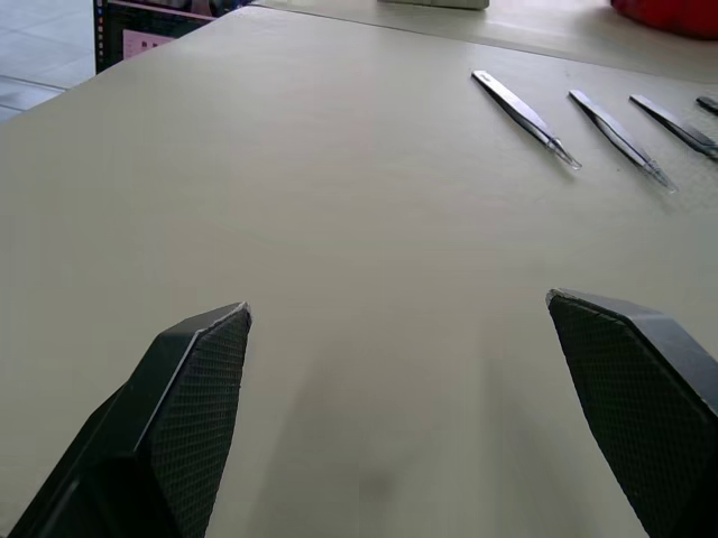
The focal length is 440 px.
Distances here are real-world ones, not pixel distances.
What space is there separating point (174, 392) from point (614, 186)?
0.214m

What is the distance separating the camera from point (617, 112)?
0.877 ft

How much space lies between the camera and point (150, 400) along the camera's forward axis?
61mm

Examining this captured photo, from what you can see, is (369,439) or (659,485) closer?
(659,485)

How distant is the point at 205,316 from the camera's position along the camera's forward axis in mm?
88

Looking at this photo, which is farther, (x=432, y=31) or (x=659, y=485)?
(x=432, y=31)

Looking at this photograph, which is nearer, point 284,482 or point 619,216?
point 284,482

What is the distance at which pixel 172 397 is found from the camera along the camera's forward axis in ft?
0.204

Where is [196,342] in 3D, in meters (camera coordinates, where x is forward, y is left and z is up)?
(0.073, 0.027, -0.012)

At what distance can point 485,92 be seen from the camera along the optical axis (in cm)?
27.9

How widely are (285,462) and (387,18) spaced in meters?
0.392

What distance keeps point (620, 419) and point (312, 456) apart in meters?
0.066

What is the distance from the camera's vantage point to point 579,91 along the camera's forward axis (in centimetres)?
28.2

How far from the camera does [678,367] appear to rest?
6.3 centimetres

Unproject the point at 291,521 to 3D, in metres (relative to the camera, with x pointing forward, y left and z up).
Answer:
(0.094, 0.015, -0.054)

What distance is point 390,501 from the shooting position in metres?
0.100

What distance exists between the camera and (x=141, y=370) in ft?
0.218

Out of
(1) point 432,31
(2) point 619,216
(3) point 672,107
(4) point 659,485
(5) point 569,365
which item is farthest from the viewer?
(1) point 432,31

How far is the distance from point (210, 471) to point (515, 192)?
17.1cm

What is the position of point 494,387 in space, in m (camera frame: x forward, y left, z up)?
(0.120, -0.037, -0.033)

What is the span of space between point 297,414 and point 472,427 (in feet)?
0.147

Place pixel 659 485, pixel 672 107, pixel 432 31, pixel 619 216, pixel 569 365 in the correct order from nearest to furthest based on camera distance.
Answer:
1. pixel 659 485
2. pixel 569 365
3. pixel 619 216
4. pixel 672 107
5. pixel 432 31

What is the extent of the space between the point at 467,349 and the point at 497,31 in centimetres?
34.5
